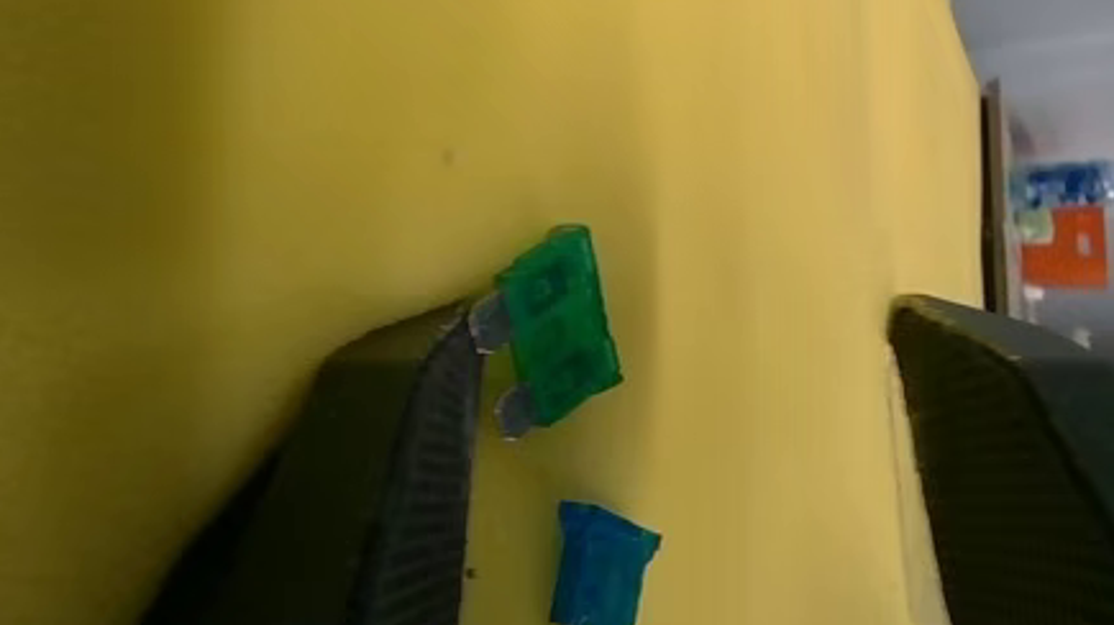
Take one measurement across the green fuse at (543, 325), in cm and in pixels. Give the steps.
Physical span ≈ 1.8 cm
Opposite edges: (522, 256), (569, 411)
Apparent span = √((569 − 522)² + (411 − 256)²) = 162 px
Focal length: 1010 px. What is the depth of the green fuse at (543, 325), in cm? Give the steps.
Distance from the camera = focal length × physical span / apparent span = 1010 × 1.8 / 162 = 11.2 cm
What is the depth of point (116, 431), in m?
0.067
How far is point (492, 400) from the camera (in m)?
0.105
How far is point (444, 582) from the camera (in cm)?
7.1
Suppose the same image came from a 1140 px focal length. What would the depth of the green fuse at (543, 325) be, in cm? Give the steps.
Distance from the camera = focal length × physical span / apparent span = 1140 × 1.8 / 162 = 12.7 cm
